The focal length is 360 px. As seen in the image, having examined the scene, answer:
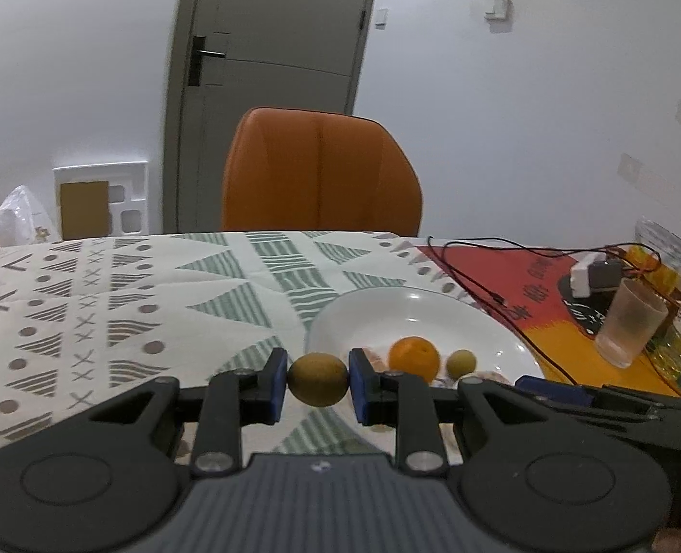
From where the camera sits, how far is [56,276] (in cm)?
29.8

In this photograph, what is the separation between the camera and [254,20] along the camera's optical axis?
1.219 metres

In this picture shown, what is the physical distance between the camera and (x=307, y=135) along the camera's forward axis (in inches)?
28.12

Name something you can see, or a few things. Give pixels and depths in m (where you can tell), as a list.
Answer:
- small yellow-green fruit [461,363]: 0.285 m
- small brown-green round fruit [318,377]: 0.130 m
- orange chair [320,171]: 0.754 m
- white plate [371,309]: 0.322 m
- plastic cup [630,328]

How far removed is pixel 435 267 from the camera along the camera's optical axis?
448 millimetres

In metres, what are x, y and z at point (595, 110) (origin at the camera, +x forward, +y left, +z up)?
(0.616, -0.606, 0.383)

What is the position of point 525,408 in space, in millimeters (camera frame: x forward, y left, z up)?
(79, -48, -34)

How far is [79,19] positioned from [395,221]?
149.6 cm

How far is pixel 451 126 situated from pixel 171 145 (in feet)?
3.725

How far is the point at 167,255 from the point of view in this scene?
380 mm

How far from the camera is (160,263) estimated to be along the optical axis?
365 millimetres

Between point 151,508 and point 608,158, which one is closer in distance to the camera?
point 151,508

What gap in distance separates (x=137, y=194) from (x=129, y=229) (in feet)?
0.559

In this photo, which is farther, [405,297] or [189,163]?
[189,163]

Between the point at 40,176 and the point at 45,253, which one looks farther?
the point at 40,176

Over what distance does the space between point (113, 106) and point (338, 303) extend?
1.464 meters

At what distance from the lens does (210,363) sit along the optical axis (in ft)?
0.836

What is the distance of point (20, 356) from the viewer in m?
0.197
